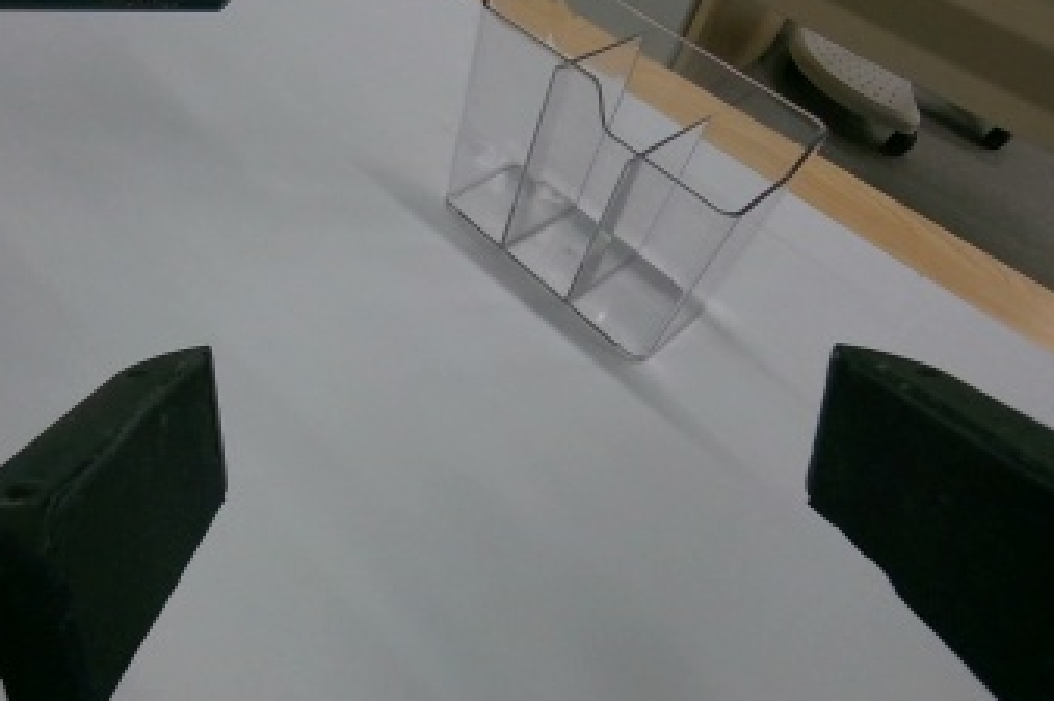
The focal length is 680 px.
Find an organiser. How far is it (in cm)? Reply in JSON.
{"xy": [631, 151], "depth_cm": 24.2}
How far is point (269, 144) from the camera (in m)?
0.343
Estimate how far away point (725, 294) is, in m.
0.330
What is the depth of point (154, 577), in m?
0.075
